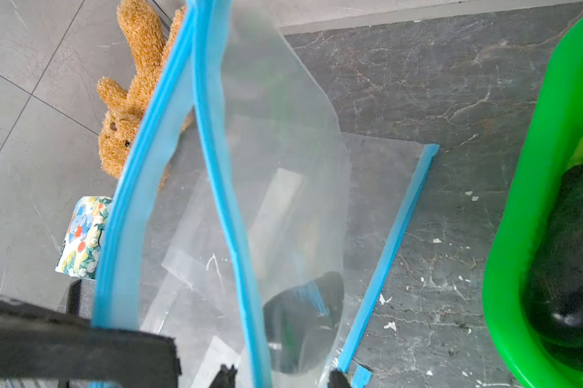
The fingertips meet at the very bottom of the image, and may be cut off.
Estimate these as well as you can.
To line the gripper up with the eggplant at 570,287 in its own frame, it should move 171 mm right and 21 mm down.
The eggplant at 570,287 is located 187 mm from the end effector's fingertips.
